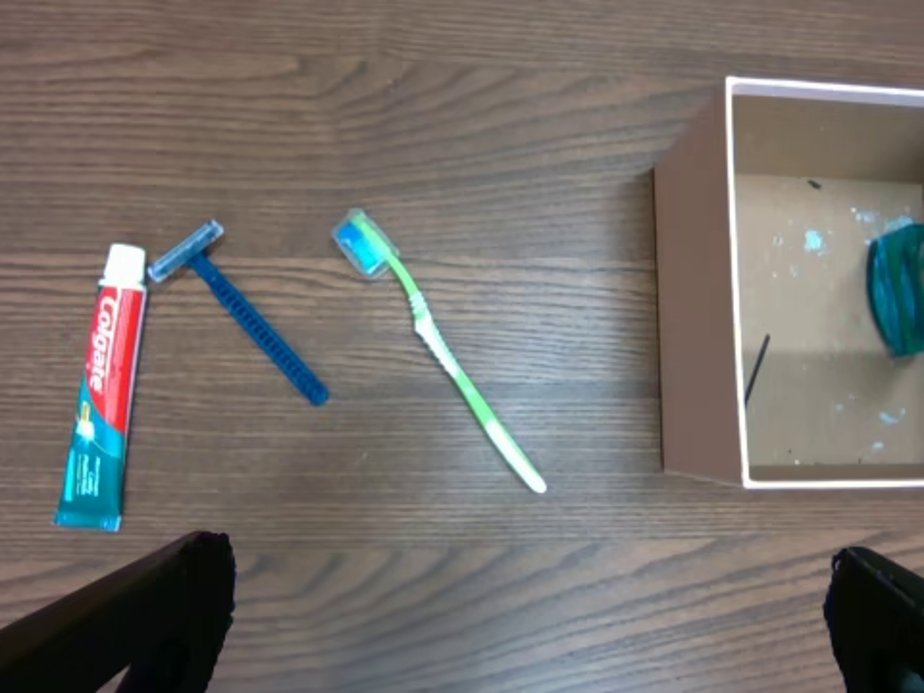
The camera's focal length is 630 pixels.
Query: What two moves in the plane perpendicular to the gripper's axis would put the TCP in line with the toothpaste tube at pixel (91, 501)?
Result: You'd move 22 centimetres to the left and 13 centimetres down.
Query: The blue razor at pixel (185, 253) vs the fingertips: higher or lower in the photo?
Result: In the photo, the blue razor at pixel (185, 253) appears higher than the fingertips.
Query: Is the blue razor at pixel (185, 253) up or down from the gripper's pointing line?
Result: For pointing at the blue razor at pixel (185, 253), the required vertical shift in the tool frame is down.
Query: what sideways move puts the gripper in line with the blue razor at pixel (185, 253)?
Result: It comes to 18 centimetres to the left.
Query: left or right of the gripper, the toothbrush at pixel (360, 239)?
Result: left
